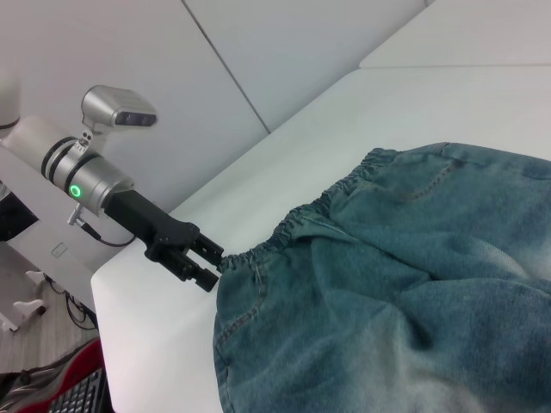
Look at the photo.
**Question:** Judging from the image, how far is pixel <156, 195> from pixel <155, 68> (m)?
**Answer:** 0.223 m

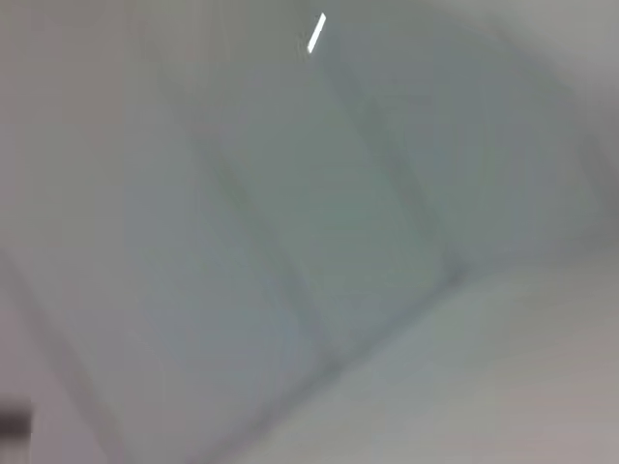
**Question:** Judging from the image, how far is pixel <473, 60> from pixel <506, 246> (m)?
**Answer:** 0.357 m

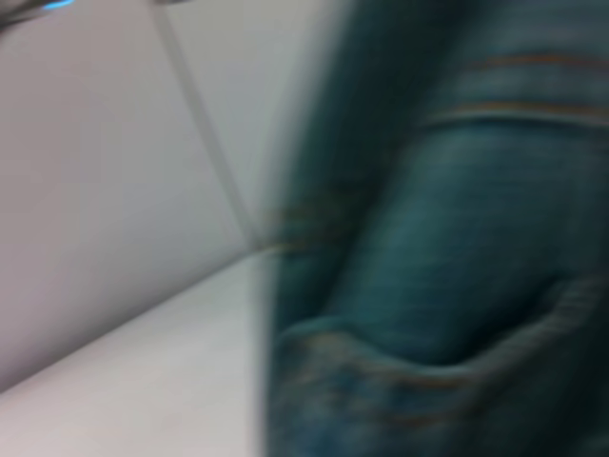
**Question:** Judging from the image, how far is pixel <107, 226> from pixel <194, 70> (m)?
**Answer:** 0.192 m

